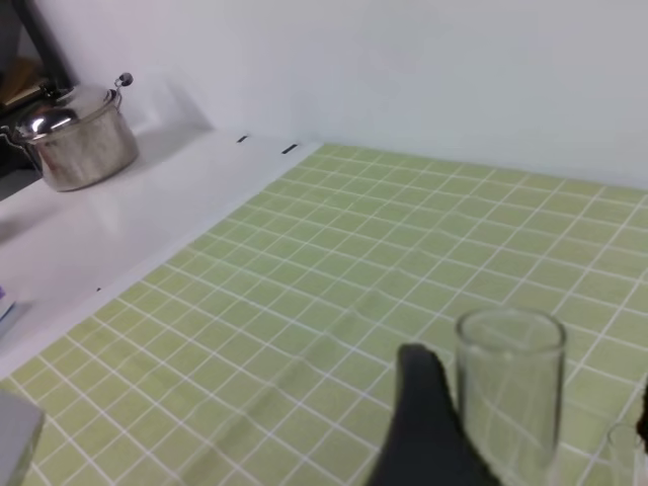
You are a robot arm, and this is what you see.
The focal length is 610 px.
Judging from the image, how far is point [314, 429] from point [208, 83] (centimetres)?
Approximately 83.9 centimetres.
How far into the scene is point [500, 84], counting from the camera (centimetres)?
I'd estimate 73.7 centimetres.
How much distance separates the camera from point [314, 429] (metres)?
The depth is 0.534 metres.
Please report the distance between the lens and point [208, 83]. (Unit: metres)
Around 1.187 metres.
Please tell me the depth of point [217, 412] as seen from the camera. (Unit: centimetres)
I'd say 58.5 centimetres.
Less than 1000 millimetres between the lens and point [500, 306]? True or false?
True.
